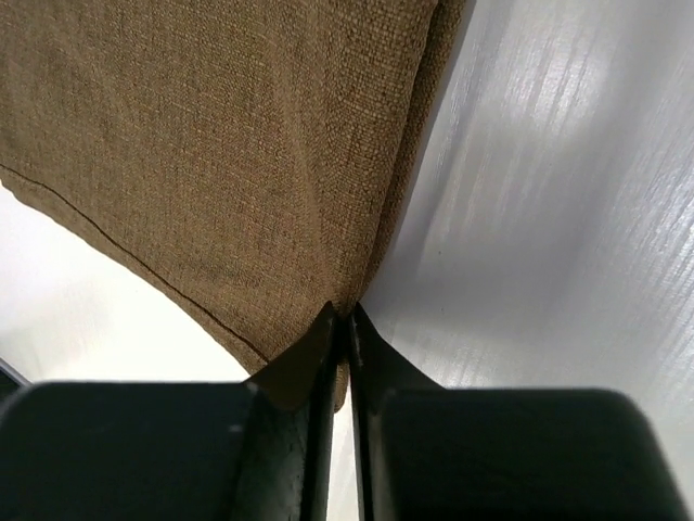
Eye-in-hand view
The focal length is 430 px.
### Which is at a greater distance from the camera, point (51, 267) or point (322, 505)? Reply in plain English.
Of point (51, 267) and point (322, 505), the one with the larger depth is point (51, 267).

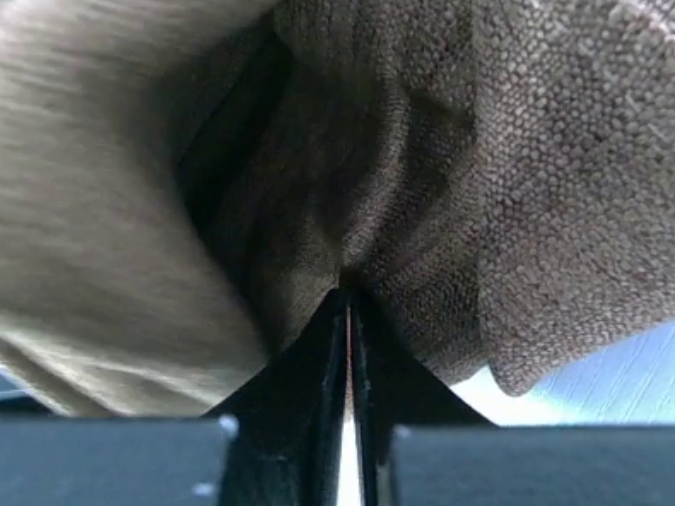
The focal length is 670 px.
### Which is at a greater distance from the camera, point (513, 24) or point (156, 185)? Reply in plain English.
Of point (513, 24) and point (156, 185), the one with the larger depth is point (156, 185).

